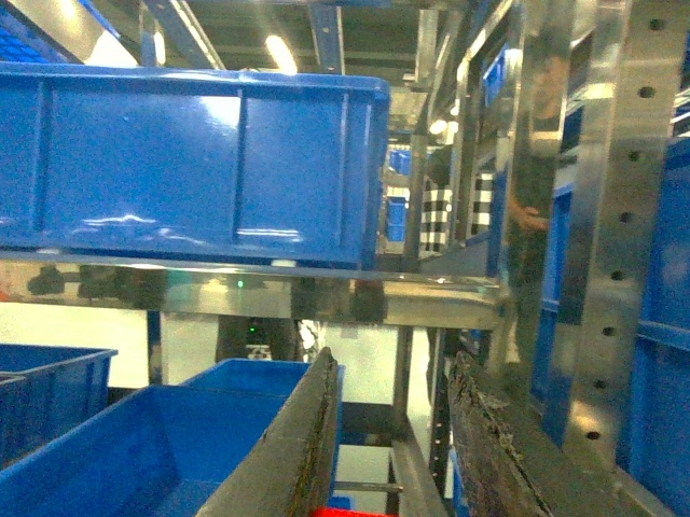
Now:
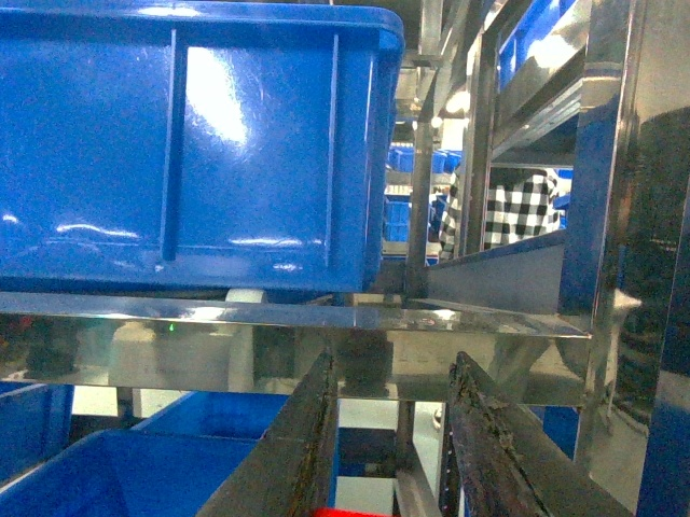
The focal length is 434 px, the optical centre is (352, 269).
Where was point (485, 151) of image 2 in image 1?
[471, 160]
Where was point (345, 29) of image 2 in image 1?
[352, 91]
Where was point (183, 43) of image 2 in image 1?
[246, 98]
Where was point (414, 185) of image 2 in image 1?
[411, 188]
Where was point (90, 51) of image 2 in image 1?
[184, 102]
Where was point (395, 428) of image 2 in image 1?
[391, 403]
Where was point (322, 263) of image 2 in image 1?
[335, 243]
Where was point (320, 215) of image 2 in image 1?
[333, 212]
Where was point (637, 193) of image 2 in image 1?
[525, 200]
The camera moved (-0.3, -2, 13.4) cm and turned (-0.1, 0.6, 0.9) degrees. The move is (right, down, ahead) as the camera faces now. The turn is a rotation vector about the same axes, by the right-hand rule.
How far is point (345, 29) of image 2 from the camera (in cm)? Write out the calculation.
Same point in image 1: (352, 91)
Lens distortion: small
Corrected for the turn = (352, 91) rotated by (0.1, -0.6, -0.9) degrees = (345, 90)
Parallax in y = 90 - 29 = 61 px
Pixels from centre = 90 - 269 = -179 px
Depth = (focal length · move down - pixels from centre · move ahead) / parallax = (434 · (-2) - (-179) · 13.4) / 61 = (-868 - (-2398.6)) / 61 = 1530.6 / 61 = 25.1 cm
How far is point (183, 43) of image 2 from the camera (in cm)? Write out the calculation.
Same point in image 1: (246, 98)
Lens distortion: small
Corrected for the turn = (246, 98) rotated by (0.1, -0.6, -0.9) degrees = (238, 98)
Parallax in x = 238 - 183 = 55 px
Pixels from centre = 238 - 352 = -114 px
Depth = (focal length · move right - pixels from centre · move ahead) / parallax = (434 · (-0.3) - (-114) · 13.4) / 55 = (-130.2 - (-1527.6)) / 55 = 1397.4 / 55 = 25.4 cm
